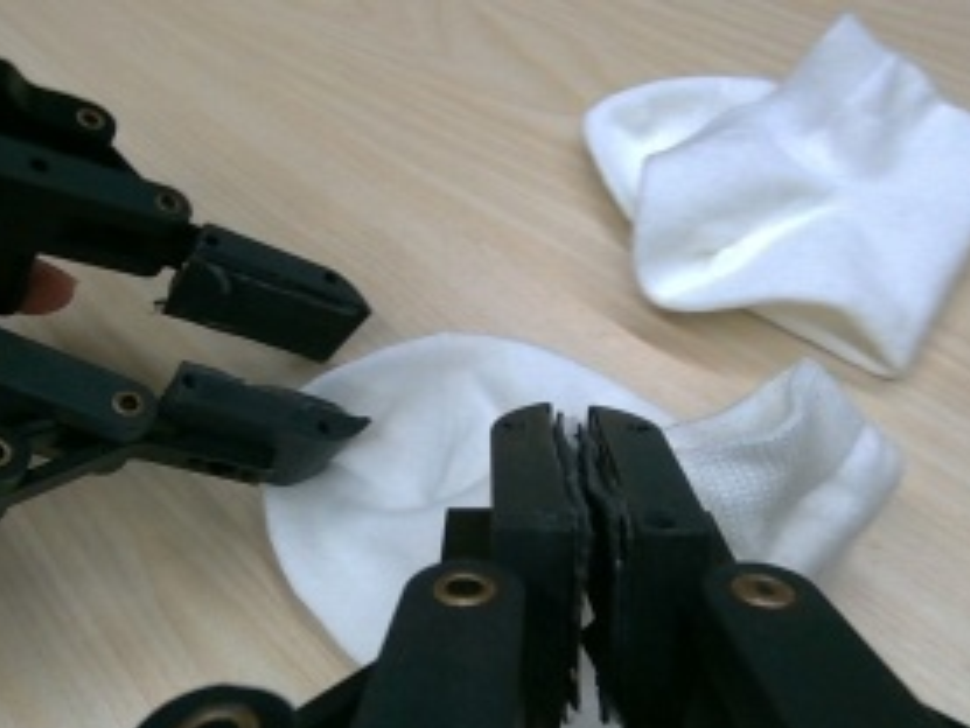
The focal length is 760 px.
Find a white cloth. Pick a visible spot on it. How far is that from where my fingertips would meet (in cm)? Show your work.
Where the fingertips would meet: at (563, 463), depth ~ 11.2 cm
White cloth: at (807, 190), depth ~ 18.5 cm
Forward = object depth - fingertip depth = 18.5 - 11.2 = 7.3 cm
Right of the fingertips ~ 6.5 cm
Down from the fingertips ~ -6.2 cm
Straight-line distance = sqrt(forward**2 + right**2 + down**2) = sqrt(7.3**2 + 6.5**2 + (-6.2)**2) = 11.6 cm
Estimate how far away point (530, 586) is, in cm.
7.8
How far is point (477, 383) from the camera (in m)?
0.176
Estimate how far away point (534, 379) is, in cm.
17.5
